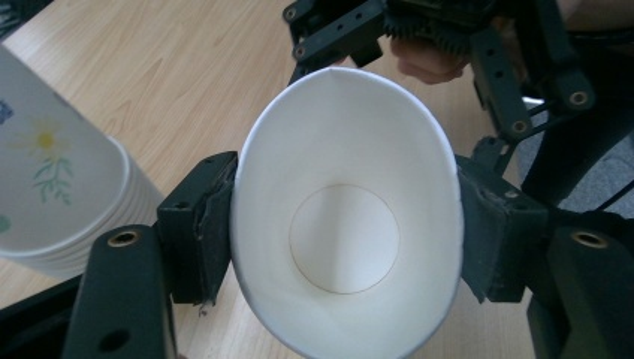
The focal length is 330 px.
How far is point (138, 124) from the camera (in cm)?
31.9
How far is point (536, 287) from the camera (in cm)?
7.0
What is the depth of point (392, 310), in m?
0.094
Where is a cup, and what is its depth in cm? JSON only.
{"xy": [344, 225], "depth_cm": 12.9}
